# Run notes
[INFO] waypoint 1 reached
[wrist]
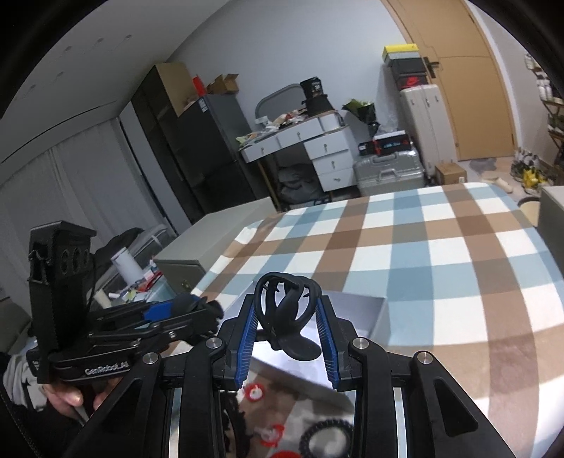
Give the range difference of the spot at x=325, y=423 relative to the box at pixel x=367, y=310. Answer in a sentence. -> My estimate is -55 millimetres.
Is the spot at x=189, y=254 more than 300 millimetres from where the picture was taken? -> Yes
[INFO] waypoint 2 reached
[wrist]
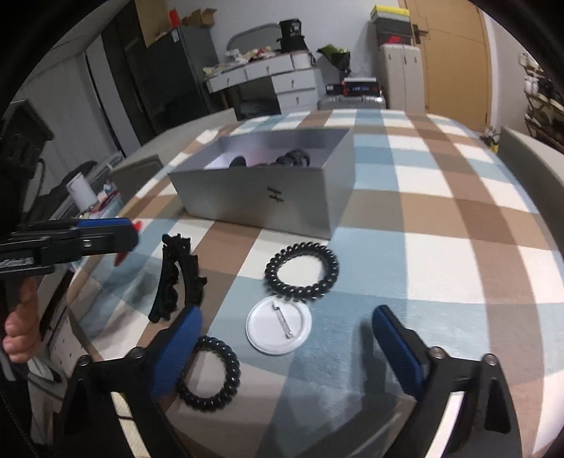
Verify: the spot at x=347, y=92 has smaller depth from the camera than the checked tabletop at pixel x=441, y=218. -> No
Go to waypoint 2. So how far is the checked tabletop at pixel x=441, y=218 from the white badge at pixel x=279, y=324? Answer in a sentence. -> It's about 167 millimetres.
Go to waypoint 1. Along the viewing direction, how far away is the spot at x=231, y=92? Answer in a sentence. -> It's about 1890 millimetres away.
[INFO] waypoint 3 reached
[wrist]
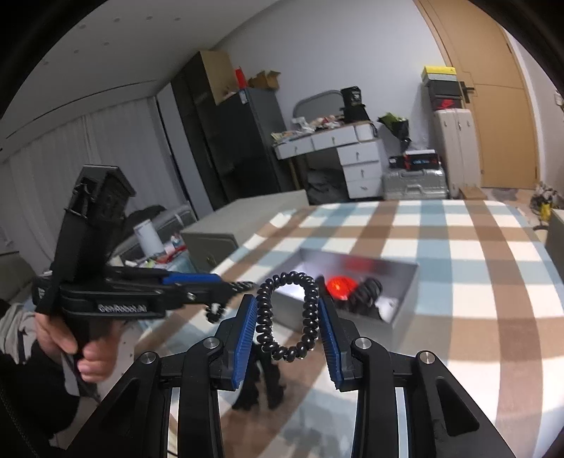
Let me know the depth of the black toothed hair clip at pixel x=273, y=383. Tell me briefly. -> About 198 millimetres.
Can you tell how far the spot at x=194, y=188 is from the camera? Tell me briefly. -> 2983 millimetres from the camera.
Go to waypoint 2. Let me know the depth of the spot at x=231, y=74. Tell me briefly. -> 1359 millimetres, roughly.
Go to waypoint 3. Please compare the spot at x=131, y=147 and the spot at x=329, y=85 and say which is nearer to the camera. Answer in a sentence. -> The spot at x=329, y=85 is nearer the lens.
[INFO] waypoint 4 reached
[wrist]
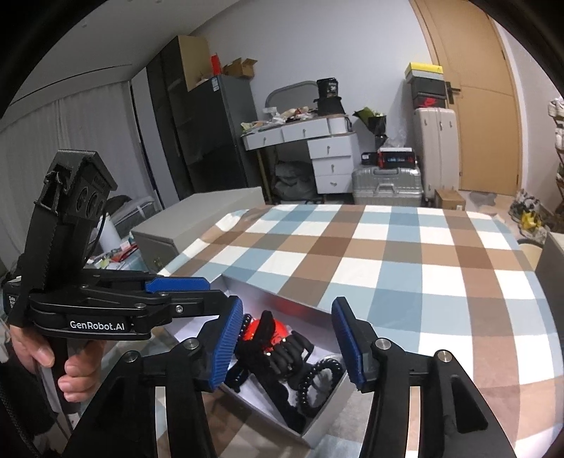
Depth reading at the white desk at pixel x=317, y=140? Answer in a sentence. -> It's about 1538 millimetres away.
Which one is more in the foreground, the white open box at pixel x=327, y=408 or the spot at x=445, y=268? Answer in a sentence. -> It looks like the white open box at pixel x=327, y=408 is nearer.
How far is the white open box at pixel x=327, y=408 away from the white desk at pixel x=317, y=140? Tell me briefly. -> Roughly 1709 millimetres in a straight line.
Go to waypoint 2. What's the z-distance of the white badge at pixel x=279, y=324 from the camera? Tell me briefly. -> About 132 millimetres from the camera.
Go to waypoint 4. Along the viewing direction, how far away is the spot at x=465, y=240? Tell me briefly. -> 292 millimetres.
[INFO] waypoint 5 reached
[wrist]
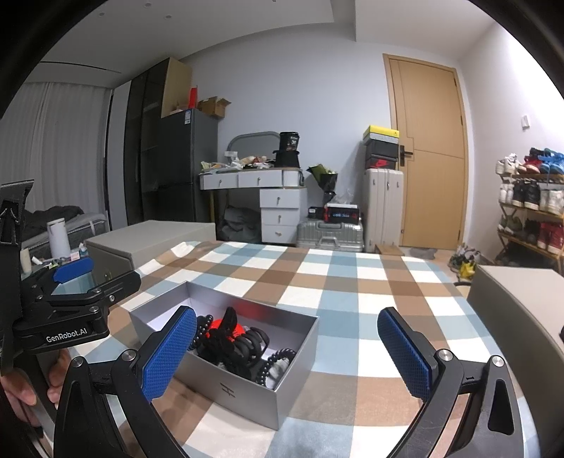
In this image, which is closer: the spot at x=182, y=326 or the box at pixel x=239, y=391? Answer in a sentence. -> The nearer one is the spot at x=182, y=326.
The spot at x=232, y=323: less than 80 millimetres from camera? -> No
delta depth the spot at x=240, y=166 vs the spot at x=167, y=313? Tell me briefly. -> by 1569 millimetres
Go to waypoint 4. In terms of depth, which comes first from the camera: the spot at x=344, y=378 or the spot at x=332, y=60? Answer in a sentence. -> The spot at x=344, y=378 is in front.
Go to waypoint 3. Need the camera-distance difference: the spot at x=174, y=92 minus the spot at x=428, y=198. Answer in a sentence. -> Depth difference is 980 millimetres.
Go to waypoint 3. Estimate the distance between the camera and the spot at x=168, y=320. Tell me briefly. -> 355 millimetres, roughly.
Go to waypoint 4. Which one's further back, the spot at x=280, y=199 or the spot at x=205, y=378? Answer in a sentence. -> The farther one is the spot at x=280, y=199.
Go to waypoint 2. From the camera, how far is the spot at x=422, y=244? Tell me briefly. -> Approximately 150 millimetres.
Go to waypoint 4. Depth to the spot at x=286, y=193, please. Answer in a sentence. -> I'd estimate 1973 millimetres.
